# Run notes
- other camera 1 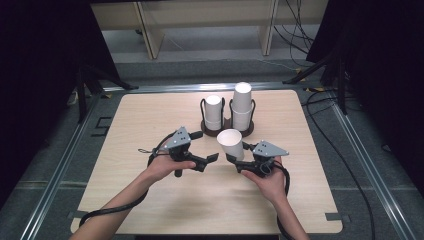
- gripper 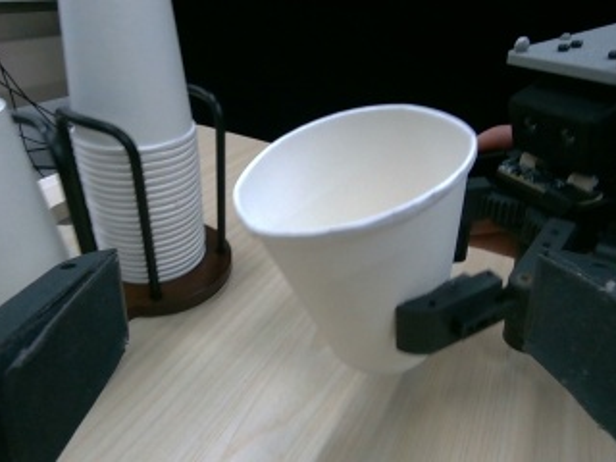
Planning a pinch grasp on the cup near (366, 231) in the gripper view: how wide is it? about 80 mm
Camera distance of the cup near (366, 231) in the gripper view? about 124 mm
